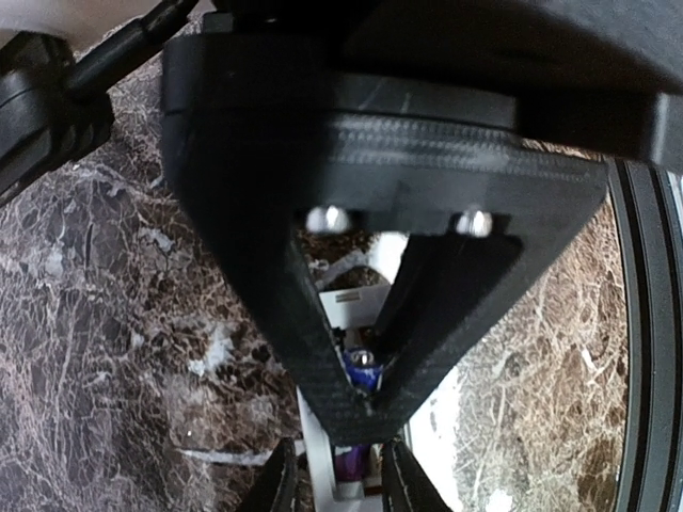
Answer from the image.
Prompt: please estimate depth for the surface at (53,450)
In mm, please. Tell me briefly.
Response: Roughly 101 mm from the viewpoint.

Prompt: how far the surface at (109,307) from the surface at (53,450)
In mm, please. Tell me briefly.
Response: ~66 mm

Prompt: Could you estimate how far the surface at (152,107) is from the camera? In mm, please. Tell me briefly.
Response: Maybe 138 mm.

Prompt: Compute the depth difference, the surface at (109,307) minus the surface at (288,262). In mm, please. Tell me briefly.
Response: 68 mm farther.

Prompt: is the surface at (392,259) further away than 90 mm from cam
Response: yes

Prompt: the depth at the surface at (171,339)? In mm, please. Tell me briefly.
Response: The depth is 116 mm.

Prompt: What's the depth of the surface at (574,498) in this frame? In mm, please. Tell me briefly.
Response: I'd estimate 105 mm.

Prompt: dist the surface at (288,262) to the surface at (392,259)? In mm, please. Tell me briefly.
Response: Close to 81 mm.

